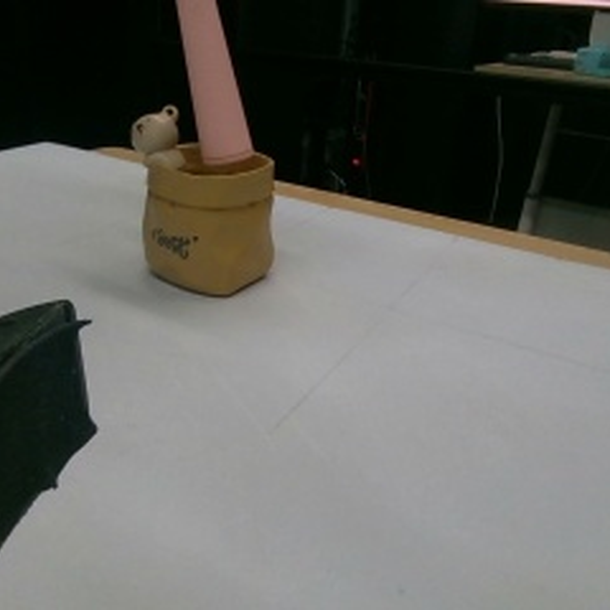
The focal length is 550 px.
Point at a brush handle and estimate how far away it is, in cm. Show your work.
Pixel: (214, 90)
Opposite edges: (190, 85), (232, 74)
Apparent size = sqrt((232 - 190)^2 + (85 - 74)^2) = 43 px
Real size: about 2.4 cm
Depth = focal length * real size / apparent size = 550 * 2.4 / 43 = 30.7 cm
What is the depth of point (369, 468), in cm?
22.0
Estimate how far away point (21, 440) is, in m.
0.071
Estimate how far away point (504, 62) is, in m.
1.352
